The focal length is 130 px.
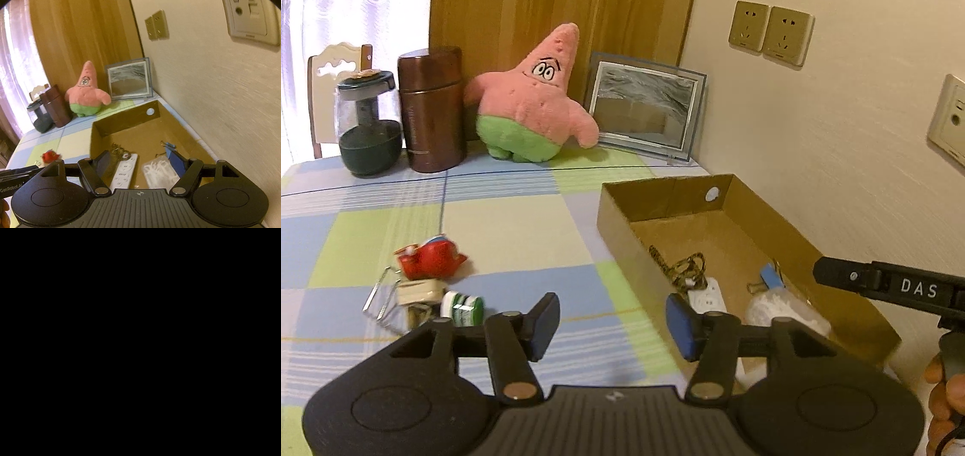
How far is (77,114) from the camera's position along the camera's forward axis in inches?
24.23

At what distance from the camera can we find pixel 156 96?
22.32 inches

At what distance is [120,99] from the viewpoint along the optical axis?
60.8 centimetres

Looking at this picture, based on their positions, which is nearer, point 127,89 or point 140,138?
point 140,138

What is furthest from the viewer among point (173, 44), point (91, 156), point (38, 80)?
point (38, 80)

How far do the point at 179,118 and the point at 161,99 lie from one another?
0.155m

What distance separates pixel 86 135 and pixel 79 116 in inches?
6.72

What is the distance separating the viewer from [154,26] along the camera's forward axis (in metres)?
0.347

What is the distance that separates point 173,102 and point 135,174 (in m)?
0.286

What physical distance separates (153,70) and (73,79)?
1.270 ft

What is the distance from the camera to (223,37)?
0.460 ft

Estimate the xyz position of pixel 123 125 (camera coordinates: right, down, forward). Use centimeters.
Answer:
(-5.2, 1.3, 41.3)

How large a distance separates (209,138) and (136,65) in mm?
411

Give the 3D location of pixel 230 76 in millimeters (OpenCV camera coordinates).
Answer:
(146, -71, 164)

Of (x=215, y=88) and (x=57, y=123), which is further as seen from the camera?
(x=57, y=123)

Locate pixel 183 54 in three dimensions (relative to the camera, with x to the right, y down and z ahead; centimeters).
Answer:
(10.6, -16.3, 27.8)

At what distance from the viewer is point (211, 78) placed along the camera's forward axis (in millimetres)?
217

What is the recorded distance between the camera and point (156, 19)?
31.0 centimetres

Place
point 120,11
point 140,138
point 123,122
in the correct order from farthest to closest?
point 120,11
point 123,122
point 140,138

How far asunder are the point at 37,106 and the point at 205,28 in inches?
27.92

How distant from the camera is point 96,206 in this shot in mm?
45

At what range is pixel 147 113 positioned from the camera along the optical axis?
0.417 metres

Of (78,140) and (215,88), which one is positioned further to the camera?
(78,140)
